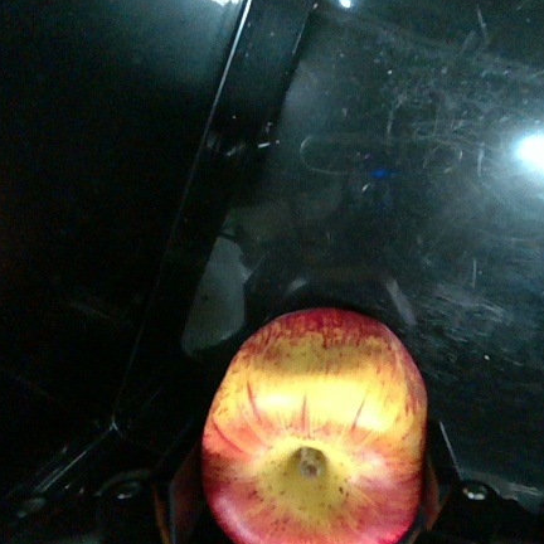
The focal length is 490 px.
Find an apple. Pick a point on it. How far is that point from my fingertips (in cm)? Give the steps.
Where the fingertips would meet: at (314, 459), depth ≈ 16.4 cm
Apple: at (315, 435), depth ≈ 12.3 cm
Ahead = object depth − fingertip depth = 12.3 − 16.4 = -4.1 cm
Right of the fingertips ≈ 0.3 cm
Down from the fingertips ≈ -2.2 cm
Total distance = √(ahead² + right² + down²) = √((-4.1)² + 0.3² + (-2.2)²) = 4.7 cm
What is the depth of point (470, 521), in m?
0.102
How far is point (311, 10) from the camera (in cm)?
15.8
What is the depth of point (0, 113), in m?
0.095
